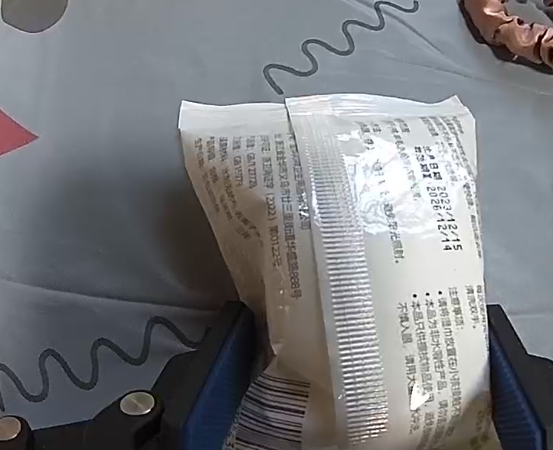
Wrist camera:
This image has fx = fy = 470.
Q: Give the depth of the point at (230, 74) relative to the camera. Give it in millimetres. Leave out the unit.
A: 153
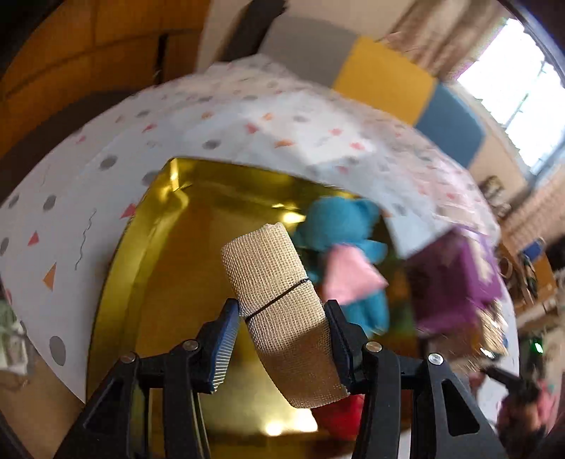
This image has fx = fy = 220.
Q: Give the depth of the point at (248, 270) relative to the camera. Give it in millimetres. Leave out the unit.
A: 114
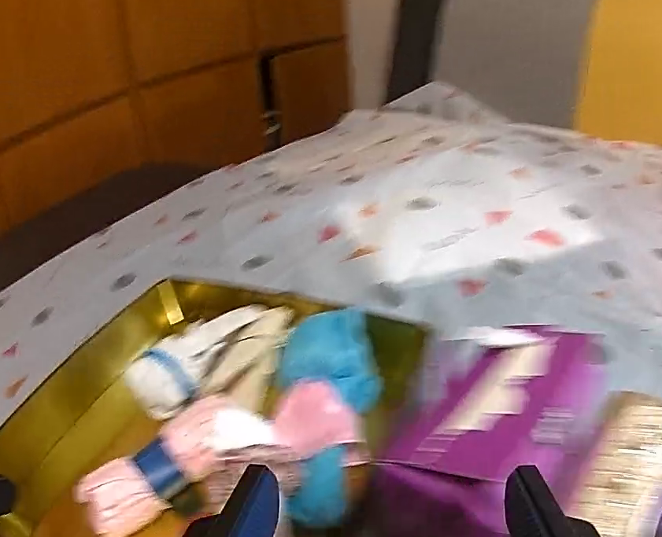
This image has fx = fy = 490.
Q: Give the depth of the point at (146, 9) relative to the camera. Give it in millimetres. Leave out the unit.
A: 1018
